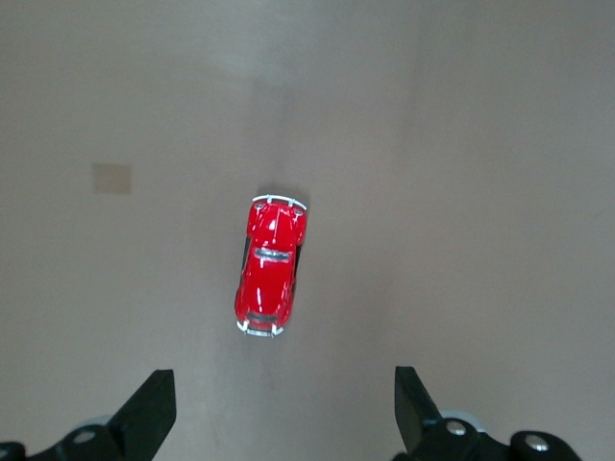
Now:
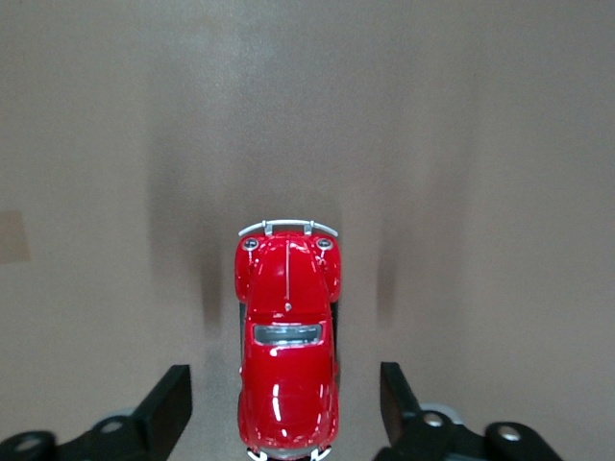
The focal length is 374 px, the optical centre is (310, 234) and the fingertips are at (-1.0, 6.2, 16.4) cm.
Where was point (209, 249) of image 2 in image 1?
[235, 204]
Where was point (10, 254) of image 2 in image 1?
[119, 189]
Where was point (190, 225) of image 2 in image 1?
[227, 189]
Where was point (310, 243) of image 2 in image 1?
[291, 211]
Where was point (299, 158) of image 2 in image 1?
[292, 163]
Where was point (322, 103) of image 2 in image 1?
[310, 134]
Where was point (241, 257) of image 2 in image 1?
[253, 212]
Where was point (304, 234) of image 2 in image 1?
[288, 205]
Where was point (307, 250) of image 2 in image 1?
[289, 214]
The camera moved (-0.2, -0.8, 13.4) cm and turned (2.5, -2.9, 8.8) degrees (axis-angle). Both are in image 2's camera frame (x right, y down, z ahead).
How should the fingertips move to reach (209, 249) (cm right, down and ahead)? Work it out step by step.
Same point in image 1: (235, 204)
Lens distortion: small
Without the rotation = (235, 204) rotated by (-2.5, 2.9, -8.8) degrees = (252, 231)
Shift in x = 252 - 209 = 43 px
Pixels from centre = 252 - 310 = -58 px
Depth = (focal length · move right - pixels from centre · move ahead) / shift = (374 · (-0.2) - (-58) · 13.4) / 43 = (-74.8 - (-777.2)) / 43 = 702.4 / 43 = 16.3 cm
Right of the camera = (x - centre x) · depth / focal length = (209 - 310) · 16.3 / 374 = -4.4 cm
Down from the camera = (y - centre y) · depth / focal length = (249 - 234) · 16.3 / 374 = 0.7 cm
From the fingertips = (right, down, depth) - fingertips = (-4.4, 0.7, 16.3) - (-1.0, 6.2, 16.4) = (-3.4, -5.5, -0.1) cm
Would closing now pinch that exact spot? no
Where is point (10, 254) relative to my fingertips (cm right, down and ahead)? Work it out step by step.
Same point in image 1: (119, 189)
Lens distortion: small
Without the rotation = (119, 189) rotated by (-2.5, 2.9, -8.8) degrees = (139, 234)
Shift in x = 139 - 10 = 129 px
Pixels from centre = 139 - 310 = -171 px
Depth = (focal length · move right - pixels from centre · move ahead) / shift = (374 · (-0.2) - (-171) · 13.4) / 129 = (-74.8 - (-2291.4)) / 129 = 2216.6 / 129 = 17.2 cm
Right of the camera ≈ -14.0 cm
Down from the camera ≈ 0.9 cm
From the fingertips = (right, down, depth) - fingertips = (-14.0, 0.9, 17.2) - (-1.0, 6.2, 16.4) = (-13.0, -5.3, 0.8) cm
Would closing now pinch that exact spot? no
